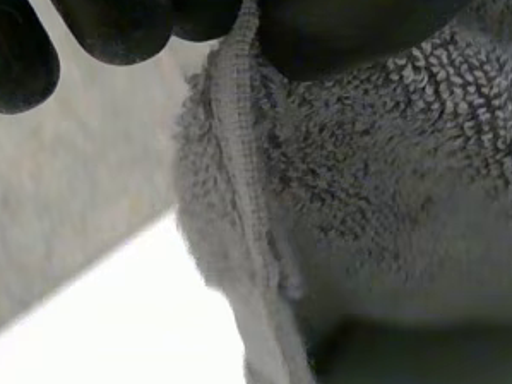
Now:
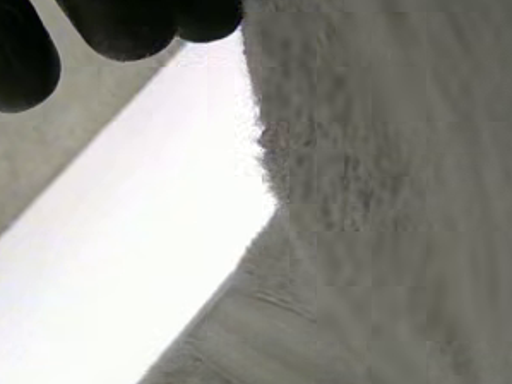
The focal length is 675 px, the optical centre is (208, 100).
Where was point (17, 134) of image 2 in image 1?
[60, 217]
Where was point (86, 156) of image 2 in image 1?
[121, 253]
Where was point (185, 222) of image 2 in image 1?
[191, 361]
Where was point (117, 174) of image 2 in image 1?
[144, 283]
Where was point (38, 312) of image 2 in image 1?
out of view
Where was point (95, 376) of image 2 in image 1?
out of view
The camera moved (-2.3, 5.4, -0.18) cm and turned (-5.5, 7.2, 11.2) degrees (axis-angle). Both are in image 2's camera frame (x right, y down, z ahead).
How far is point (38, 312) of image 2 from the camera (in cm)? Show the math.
In image 1: out of view, so can't triangulate
Estimated depth ≈ 49.3 cm
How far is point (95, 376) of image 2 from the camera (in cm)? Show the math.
In image 1: out of view, so can't triangulate
Estimated depth ≈ 40.4 cm
